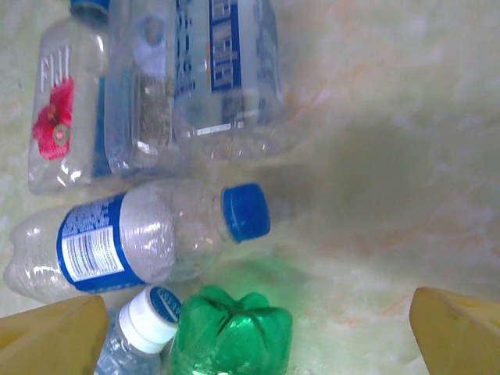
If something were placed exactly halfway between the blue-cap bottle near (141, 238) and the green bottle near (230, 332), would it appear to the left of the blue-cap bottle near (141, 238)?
no
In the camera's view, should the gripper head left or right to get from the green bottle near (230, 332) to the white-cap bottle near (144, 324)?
left
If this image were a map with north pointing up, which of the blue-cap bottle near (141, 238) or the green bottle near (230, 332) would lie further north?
the blue-cap bottle
